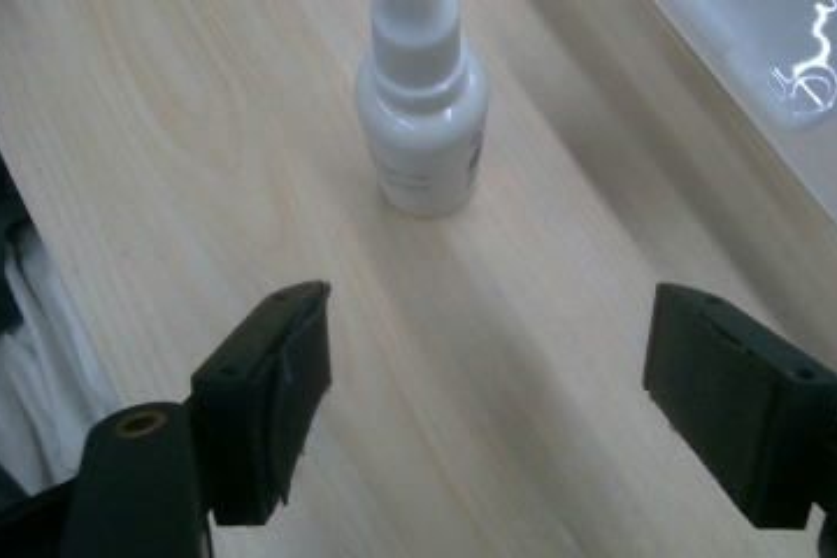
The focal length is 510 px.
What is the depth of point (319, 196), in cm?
15.9
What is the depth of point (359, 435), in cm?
14.6
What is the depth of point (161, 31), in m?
0.170
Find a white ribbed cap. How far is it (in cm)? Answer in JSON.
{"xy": [433, 59], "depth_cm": 9.6}
